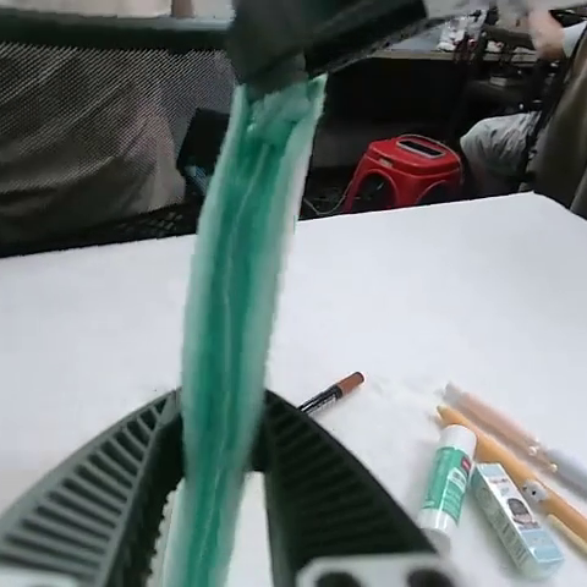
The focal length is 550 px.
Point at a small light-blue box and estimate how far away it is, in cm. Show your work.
Pixel: (528, 543)
Edge pixels: (496, 532), (530, 509)
Apparent size = √((530 − 496)² + (532 − 509)²) = 41 px
True size ≈ 2.1 cm
Distance = focal length × true size ÷ apparent size = 550 × 2.1 ÷ 41 = 28.2 cm
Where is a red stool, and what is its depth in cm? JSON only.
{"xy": [409, 170], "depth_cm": 148.7}
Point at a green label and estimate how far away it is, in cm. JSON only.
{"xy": [453, 465], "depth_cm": 30.6}
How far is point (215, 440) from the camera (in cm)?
12.5
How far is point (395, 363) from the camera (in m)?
0.404
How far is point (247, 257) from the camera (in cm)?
12.4
